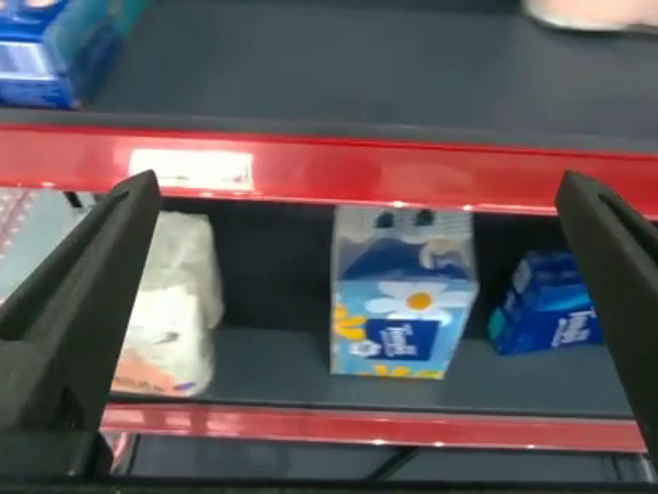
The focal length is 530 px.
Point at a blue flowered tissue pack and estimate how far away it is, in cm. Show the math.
Location: (403, 263)
Endpoints: (334, 292), (476, 294)
Size in pixels = √((476 - 334)² + (294 - 292)²) = 142 px
True size ≈ 13.9 cm
Depth = focal length · true size / size in pixels = 530 · 13.9 / 142 = 51.9 cm
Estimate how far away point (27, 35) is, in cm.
27.3
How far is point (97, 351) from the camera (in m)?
0.09
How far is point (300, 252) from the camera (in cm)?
76.8
